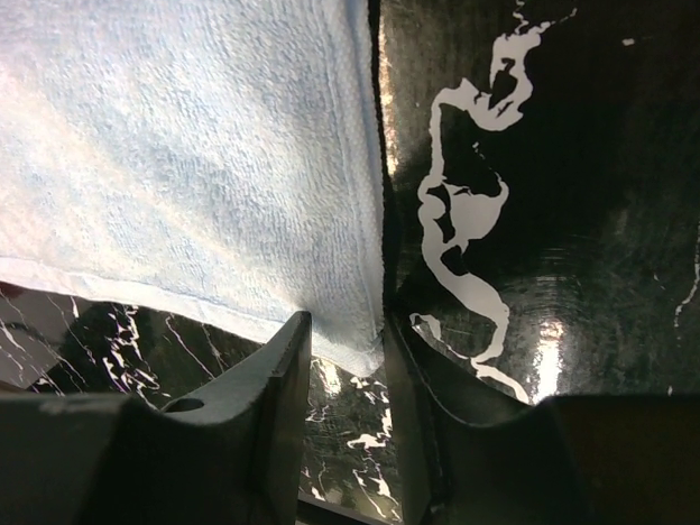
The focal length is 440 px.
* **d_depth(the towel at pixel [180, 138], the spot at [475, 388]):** 52mm.
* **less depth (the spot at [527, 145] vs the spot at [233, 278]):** The spot at [527, 145].
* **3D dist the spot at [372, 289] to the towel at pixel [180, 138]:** 76mm.
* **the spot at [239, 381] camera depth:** 87mm.
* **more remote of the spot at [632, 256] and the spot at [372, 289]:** The spot at [372, 289].
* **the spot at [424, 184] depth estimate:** 117mm.
